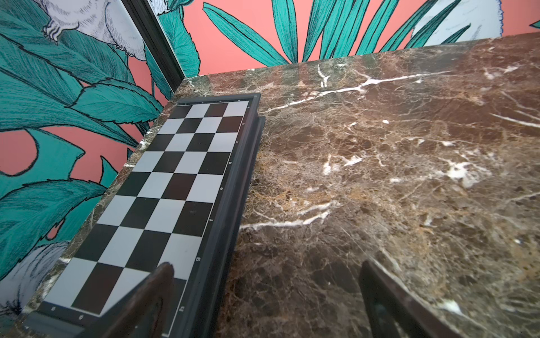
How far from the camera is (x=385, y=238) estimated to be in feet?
0.509

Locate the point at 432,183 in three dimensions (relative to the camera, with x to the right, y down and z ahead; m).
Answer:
(0.156, 0.017, 0.175)

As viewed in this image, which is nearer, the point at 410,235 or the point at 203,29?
the point at 410,235

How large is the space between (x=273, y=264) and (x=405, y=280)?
97 millimetres

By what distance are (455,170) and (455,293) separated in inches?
4.14

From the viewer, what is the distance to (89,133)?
0.279m

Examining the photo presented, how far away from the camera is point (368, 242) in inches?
6.13

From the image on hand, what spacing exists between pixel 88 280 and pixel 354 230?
0.212 metres

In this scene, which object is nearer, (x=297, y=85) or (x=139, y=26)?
(x=297, y=85)

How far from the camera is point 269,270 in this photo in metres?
0.157

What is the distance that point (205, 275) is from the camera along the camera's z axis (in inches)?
5.15

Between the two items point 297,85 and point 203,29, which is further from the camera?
point 203,29

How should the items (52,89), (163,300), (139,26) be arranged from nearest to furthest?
1. (163,300)
2. (52,89)
3. (139,26)

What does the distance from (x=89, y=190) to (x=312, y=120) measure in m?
0.334

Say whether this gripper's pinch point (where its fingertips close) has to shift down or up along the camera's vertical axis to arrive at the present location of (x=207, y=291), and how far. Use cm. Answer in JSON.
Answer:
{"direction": "down", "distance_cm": 3.2}

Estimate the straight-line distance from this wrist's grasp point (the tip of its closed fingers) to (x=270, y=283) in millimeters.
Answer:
69

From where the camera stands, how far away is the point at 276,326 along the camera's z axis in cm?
13.5

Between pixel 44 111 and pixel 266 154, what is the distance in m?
0.275

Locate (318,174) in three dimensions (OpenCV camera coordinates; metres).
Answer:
(0.059, 0.011, 0.204)

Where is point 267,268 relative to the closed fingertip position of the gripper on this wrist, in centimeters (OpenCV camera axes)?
(0.4, 3.1, 6.4)

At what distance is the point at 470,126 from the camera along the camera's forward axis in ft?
0.670

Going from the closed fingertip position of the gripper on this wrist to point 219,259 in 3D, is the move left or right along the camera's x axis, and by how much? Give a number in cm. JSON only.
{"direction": "left", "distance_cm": 3.4}

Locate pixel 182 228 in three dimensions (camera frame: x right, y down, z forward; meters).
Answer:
(-0.067, 0.050, 0.154)

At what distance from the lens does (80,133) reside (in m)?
0.267

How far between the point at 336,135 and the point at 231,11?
29.7 centimetres

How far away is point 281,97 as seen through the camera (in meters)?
0.306

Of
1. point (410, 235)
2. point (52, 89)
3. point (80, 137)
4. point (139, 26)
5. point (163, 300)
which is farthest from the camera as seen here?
point (139, 26)
